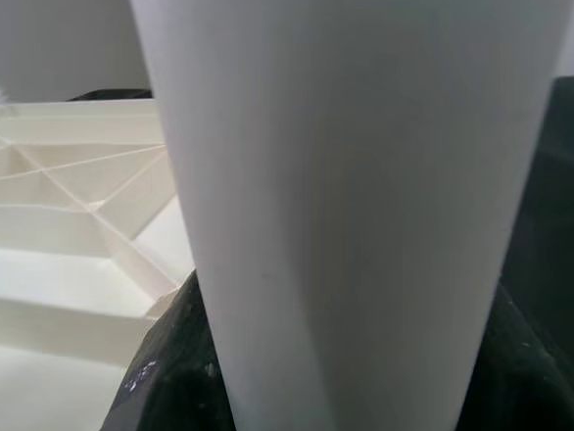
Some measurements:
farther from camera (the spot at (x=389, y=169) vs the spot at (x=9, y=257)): The spot at (x=9, y=257)
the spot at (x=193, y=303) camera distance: 6.7 cm
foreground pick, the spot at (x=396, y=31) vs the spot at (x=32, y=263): The spot at (x=396, y=31)
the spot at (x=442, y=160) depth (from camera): 4.9 cm
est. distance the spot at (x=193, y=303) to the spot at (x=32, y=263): 23.0 cm
